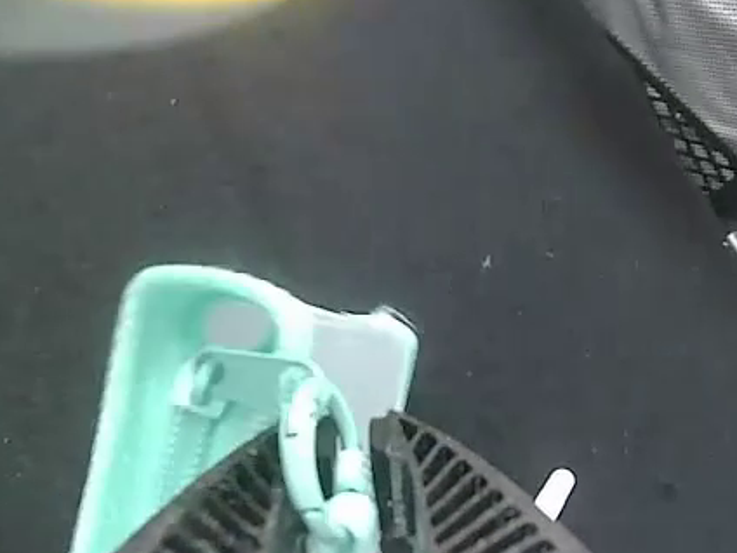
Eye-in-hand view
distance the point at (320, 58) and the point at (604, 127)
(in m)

0.184 metres

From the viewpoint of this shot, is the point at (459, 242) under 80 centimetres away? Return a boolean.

true

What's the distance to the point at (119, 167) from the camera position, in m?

0.361 metres

